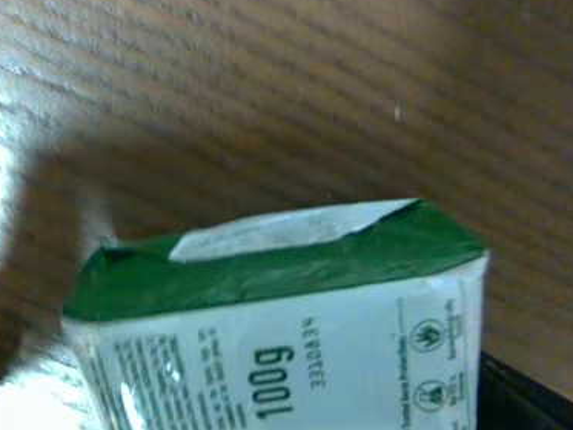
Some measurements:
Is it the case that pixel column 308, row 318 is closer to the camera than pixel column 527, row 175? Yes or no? Yes.
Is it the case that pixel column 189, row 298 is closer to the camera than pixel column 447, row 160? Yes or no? Yes.
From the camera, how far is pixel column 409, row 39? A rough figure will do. 81 millimeters.
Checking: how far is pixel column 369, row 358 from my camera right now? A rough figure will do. 72 millimeters.
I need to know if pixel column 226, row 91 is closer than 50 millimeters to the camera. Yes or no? No.
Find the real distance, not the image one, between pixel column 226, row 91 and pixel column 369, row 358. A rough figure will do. 45 millimeters.
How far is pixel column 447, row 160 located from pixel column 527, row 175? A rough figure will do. 14 millimeters.
